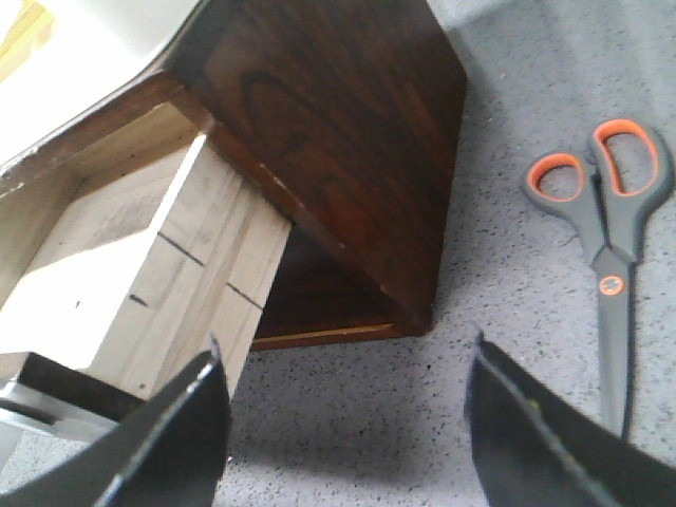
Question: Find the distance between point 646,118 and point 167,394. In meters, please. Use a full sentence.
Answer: Point 646,118 and point 167,394 sit about 0.322m from each other.

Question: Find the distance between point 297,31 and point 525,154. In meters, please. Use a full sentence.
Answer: Point 297,31 and point 525,154 sit about 0.182m from each other.

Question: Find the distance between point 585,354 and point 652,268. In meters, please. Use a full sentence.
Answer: Point 585,354 and point 652,268 sit about 0.054m from each other.

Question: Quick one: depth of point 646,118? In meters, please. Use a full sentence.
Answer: In this image, the depth of point 646,118 is roughly 0.312m.

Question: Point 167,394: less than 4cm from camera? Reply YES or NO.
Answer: NO

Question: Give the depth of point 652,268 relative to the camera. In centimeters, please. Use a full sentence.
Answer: Measured from the camera, point 652,268 is 25.5cm away.

